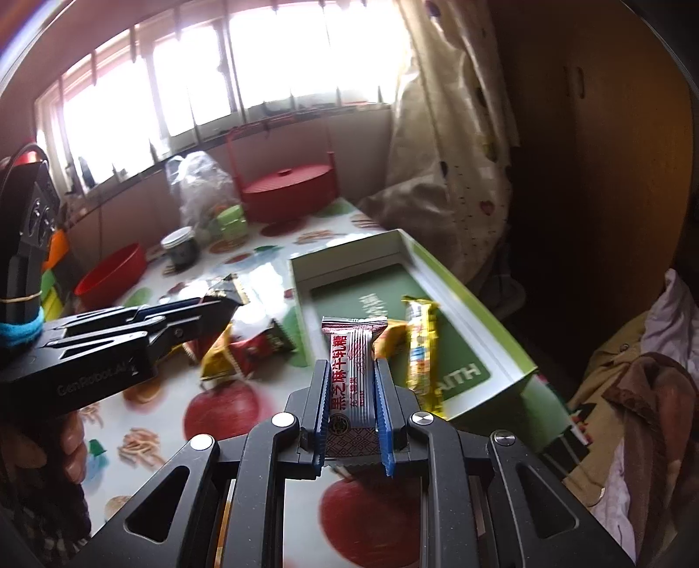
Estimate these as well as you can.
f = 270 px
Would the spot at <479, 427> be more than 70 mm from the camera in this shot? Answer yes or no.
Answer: yes
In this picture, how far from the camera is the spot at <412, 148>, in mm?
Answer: 698 mm
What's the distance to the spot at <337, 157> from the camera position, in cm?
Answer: 72.1 cm
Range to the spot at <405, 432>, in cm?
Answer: 7.5 cm
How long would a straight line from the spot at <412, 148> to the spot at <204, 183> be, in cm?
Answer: 58.0 cm
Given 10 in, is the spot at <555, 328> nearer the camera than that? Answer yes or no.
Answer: no
